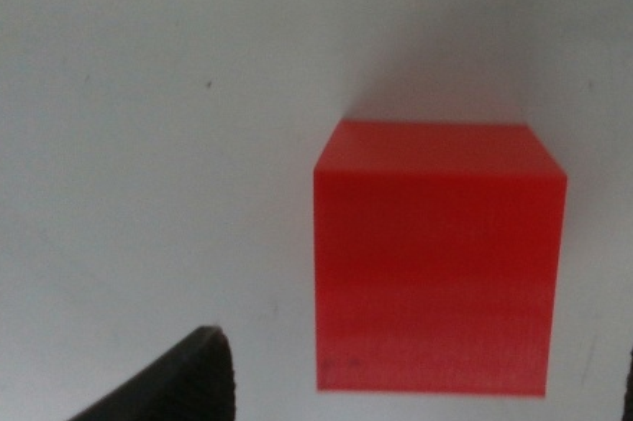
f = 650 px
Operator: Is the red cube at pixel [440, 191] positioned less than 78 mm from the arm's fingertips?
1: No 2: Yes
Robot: 2
